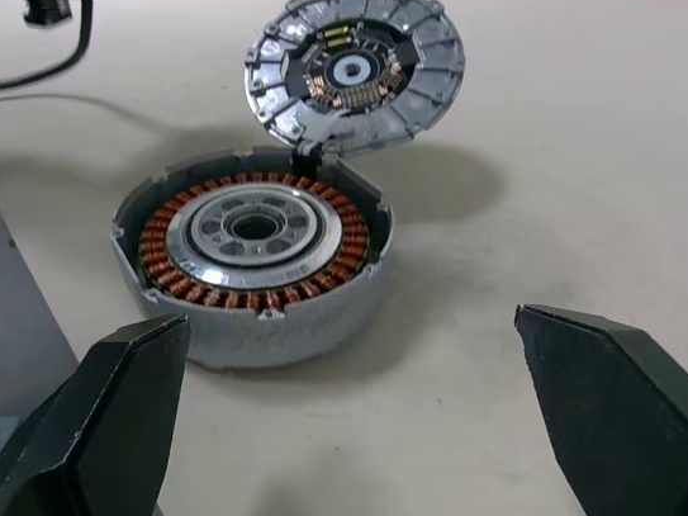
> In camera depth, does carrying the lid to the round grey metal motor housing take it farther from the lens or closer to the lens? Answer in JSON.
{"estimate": "closer"}
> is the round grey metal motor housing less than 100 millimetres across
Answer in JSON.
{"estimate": true}
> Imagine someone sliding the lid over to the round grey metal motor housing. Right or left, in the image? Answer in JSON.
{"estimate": "left"}
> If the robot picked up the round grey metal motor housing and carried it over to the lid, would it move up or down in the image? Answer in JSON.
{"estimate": "up"}
